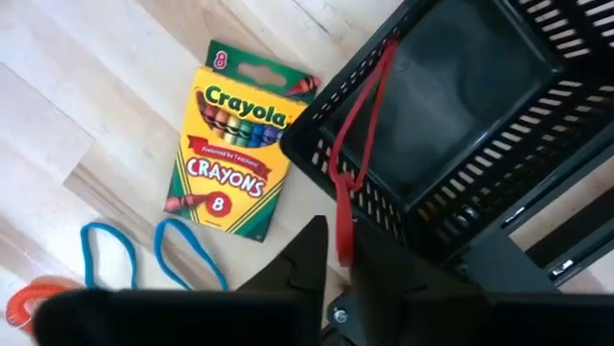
**Question:** Is the horizontal gap from the black bin at (495, 123) to the left edge bigger than half the image width?
**Answer:** Yes

**Question:** Turned upside down by a half turn, would the image show the black bin at (495, 123) in its left half?
**Answer:** Yes

